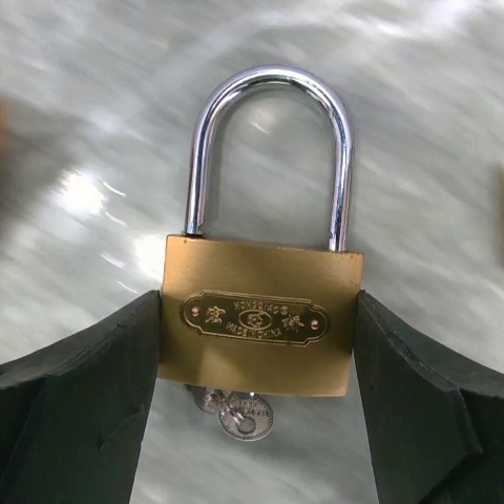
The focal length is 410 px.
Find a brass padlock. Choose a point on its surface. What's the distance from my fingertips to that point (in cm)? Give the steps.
Where the fingertips would meet: at (257, 301), depth ~ 14.9 cm
Brass padlock: at (258, 315), depth ~ 13.5 cm
Forward = object depth - fingertip depth = 13.5 - 14.9 = -1.4 cm
Right of the fingertips ~ 0.1 cm
Down from the fingertips ~ 0.3 cm
Straight-line distance = sqrt(forward**2 + right**2 + down**2) = sqrt((-1.4)**2 + 0.1**2 + 0.3**2) = 1.4 cm
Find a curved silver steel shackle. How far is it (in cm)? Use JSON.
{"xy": [235, 88], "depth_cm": 14.2}
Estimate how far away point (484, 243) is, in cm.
14.8
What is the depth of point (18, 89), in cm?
14.8
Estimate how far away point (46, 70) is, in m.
0.147
